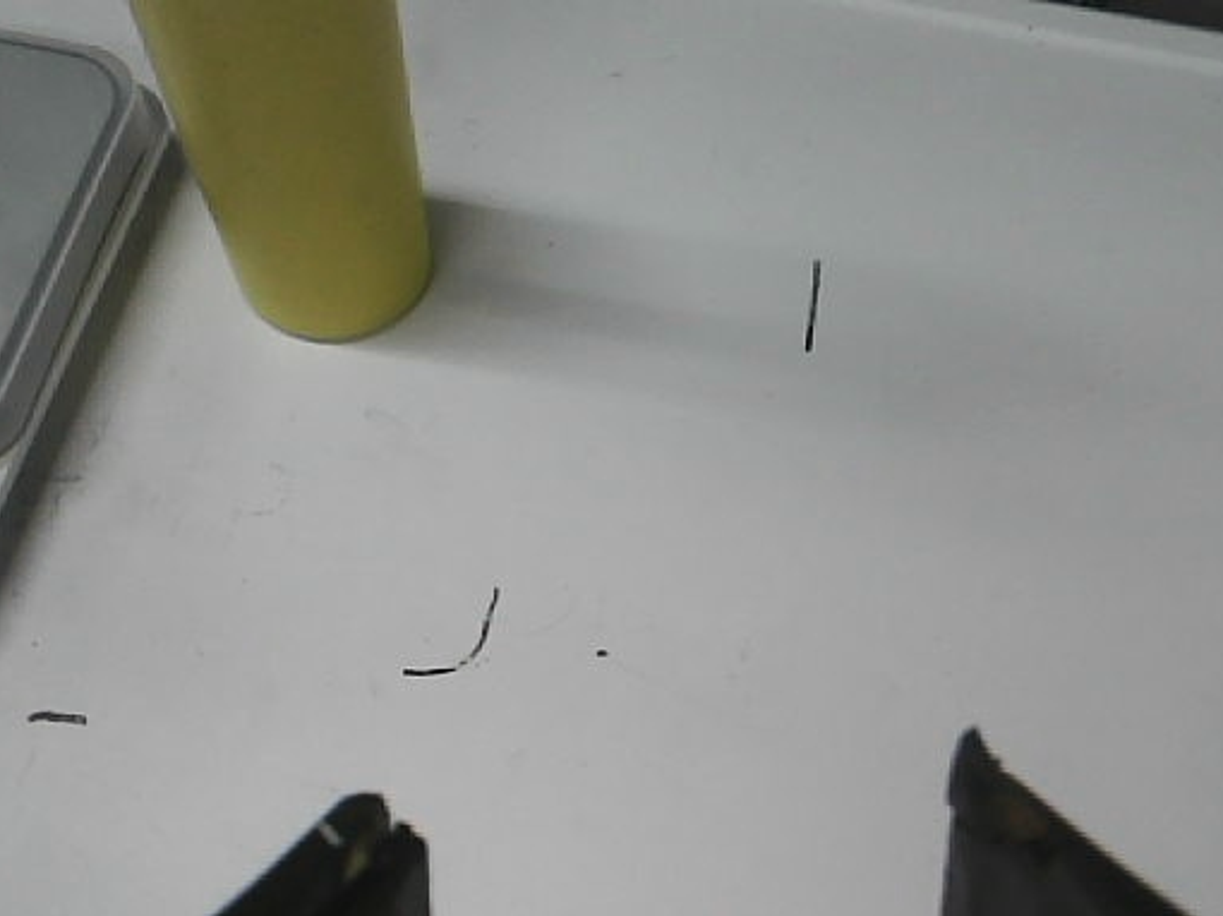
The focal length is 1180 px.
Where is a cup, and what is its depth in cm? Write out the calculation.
Pixel: (284, 89)
Edge pixels: (196, 176), (412, 147)
Size in pixels = √((412 − 196)² + (176 − 147)²) = 218 px
Actual size ≈ 5.8 cm
Depth = focal length × actual size / size in pixels = 1180 × 5.8 / 218 = 31.4 cm
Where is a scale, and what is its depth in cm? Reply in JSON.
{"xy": [32, 142], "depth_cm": 35.8}
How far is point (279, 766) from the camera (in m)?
0.32
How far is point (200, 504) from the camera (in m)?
0.35
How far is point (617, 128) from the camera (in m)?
0.43
